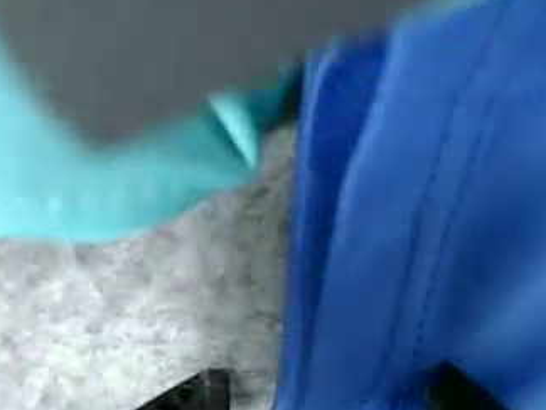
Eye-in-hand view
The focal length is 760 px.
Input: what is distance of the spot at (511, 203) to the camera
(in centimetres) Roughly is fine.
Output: Approx. 11 centimetres
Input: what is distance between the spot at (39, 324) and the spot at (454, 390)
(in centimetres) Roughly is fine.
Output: Approx. 6 centimetres
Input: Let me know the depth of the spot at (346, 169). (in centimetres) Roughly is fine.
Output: Approx. 10 centimetres
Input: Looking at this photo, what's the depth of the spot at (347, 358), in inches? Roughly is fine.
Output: Approx. 5 inches
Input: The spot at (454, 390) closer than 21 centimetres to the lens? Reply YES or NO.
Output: YES
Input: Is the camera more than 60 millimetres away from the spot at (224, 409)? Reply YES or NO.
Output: YES
